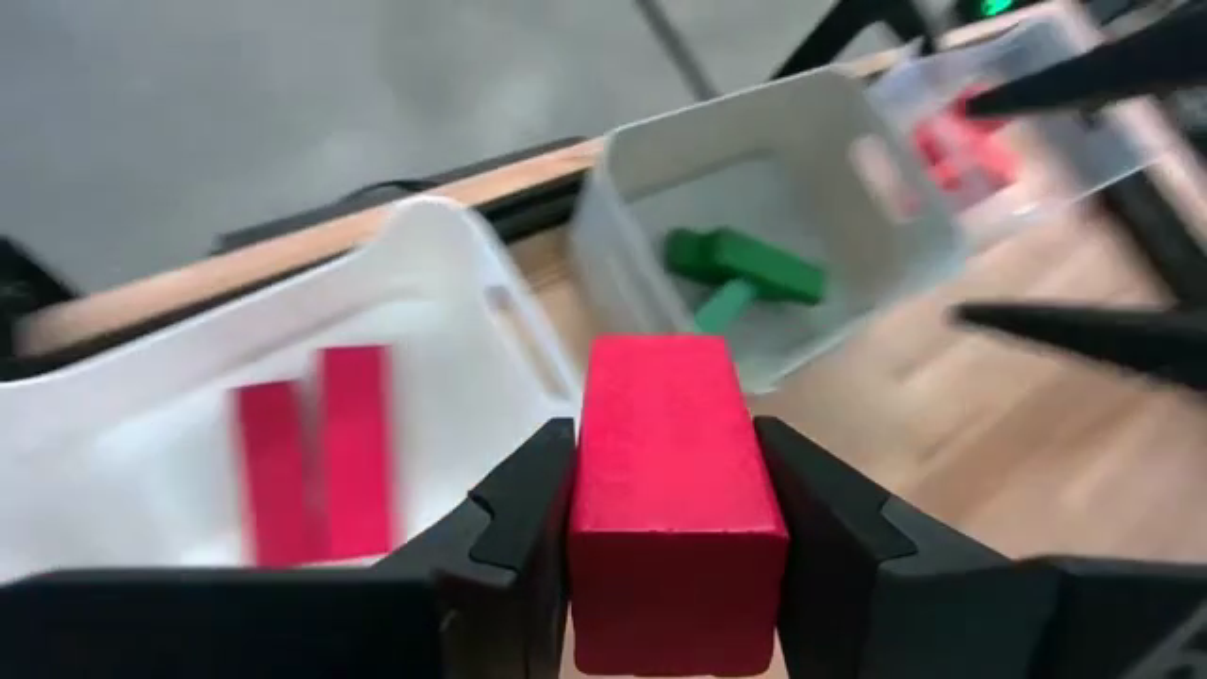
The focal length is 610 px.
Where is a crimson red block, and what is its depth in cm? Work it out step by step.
Pixel: (676, 544)
Opposite edges: (572, 505), (776, 505)
Apparent size = 776 - 572 = 204 px
Physical size ≈ 2.7 cm
Distance = focal length * physical size / apparent size = 610 * 2.7 / 204 = 8.1 cm
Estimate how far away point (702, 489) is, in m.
0.085
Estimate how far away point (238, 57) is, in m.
1.296
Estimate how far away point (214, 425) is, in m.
0.255
